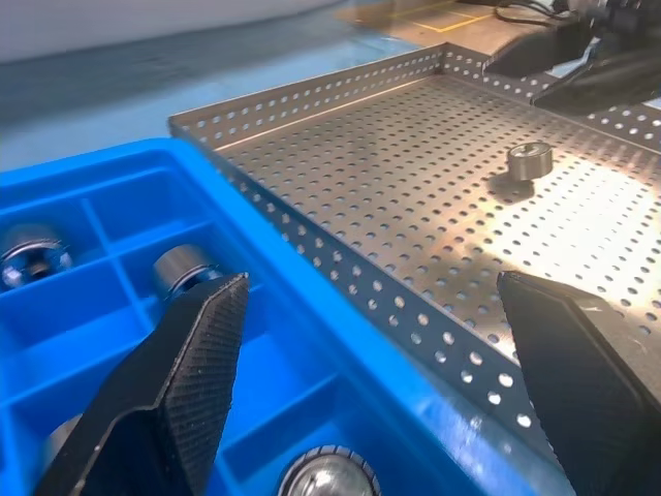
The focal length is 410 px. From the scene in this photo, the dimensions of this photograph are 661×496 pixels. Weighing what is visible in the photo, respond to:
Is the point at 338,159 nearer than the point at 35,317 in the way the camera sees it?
No

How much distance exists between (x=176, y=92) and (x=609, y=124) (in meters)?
0.475

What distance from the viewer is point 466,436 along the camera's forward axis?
121 millimetres

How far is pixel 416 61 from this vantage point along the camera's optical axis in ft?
1.623

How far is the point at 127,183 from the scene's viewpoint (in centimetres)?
23.0

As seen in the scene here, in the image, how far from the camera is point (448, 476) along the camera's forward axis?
0.120m

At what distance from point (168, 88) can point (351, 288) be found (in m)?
0.364

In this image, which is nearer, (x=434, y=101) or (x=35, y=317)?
(x=35, y=317)

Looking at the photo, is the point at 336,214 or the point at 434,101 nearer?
the point at 336,214

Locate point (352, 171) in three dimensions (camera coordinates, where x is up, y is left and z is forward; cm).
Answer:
(6.8, -1.8, 34.2)

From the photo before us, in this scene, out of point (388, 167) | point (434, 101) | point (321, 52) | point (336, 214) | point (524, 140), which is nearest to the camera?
point (336, 214)

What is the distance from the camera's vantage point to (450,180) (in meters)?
0.339

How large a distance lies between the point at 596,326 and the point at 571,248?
0.249m

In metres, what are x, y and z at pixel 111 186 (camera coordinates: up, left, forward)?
(0.037, 0.124, 0.226)

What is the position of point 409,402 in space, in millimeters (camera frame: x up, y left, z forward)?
(-48, -25, 128)

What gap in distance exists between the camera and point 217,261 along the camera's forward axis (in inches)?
8.29

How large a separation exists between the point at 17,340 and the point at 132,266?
0.193ft

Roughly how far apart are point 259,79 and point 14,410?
43.8cm

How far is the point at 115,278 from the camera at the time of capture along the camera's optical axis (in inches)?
7.76

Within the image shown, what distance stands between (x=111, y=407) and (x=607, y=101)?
0.879 feet

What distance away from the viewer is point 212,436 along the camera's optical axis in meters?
0.076

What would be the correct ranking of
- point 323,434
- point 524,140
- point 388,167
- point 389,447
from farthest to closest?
point 524,140, point 388,167, point 323,434, point 389,447

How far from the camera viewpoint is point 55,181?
21.2 centimetres
